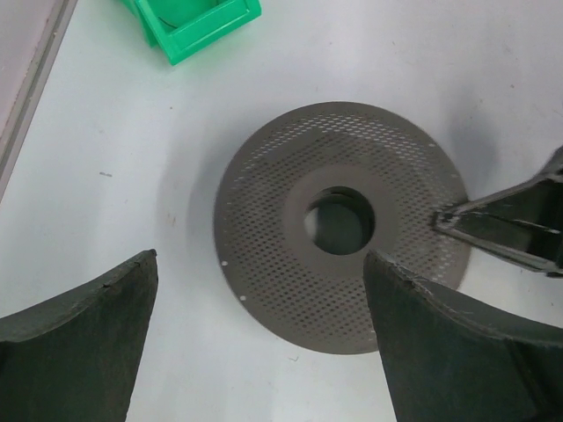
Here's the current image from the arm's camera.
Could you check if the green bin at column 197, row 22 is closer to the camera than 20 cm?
No.

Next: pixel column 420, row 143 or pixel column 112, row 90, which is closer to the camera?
Pixel column 420, row 143.

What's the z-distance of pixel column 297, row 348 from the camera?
33.6 cm.

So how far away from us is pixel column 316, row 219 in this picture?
36.4 cm.

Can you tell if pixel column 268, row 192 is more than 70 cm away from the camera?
No.

